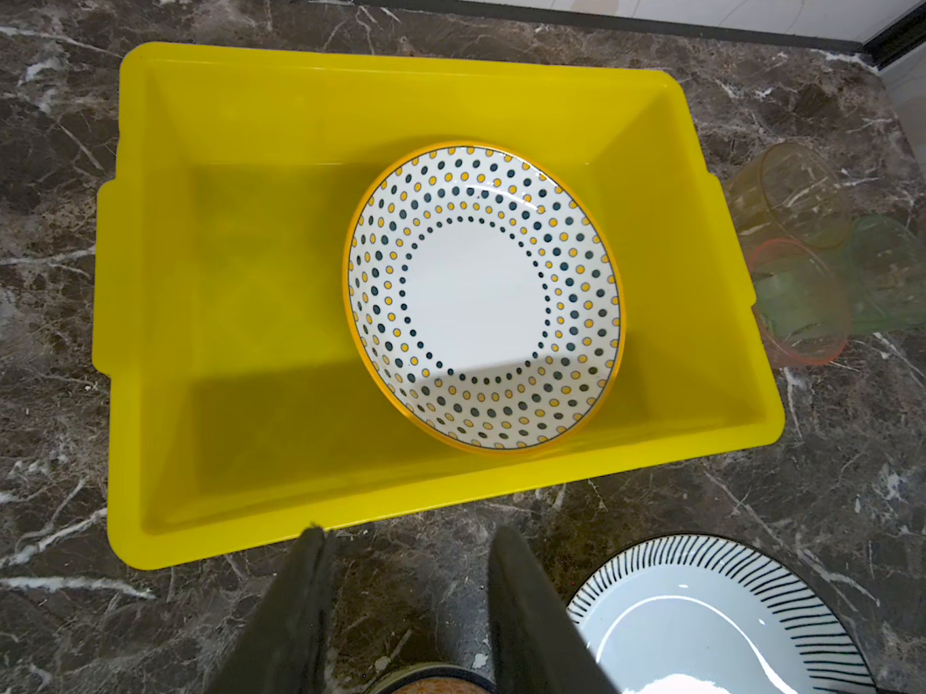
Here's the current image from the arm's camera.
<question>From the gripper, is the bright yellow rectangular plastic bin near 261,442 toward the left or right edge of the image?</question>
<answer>left</answer>
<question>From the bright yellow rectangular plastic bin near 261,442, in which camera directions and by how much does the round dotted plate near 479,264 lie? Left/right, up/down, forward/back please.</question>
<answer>15 cm to the right, 11 cm up, 5 cm forward</answer>
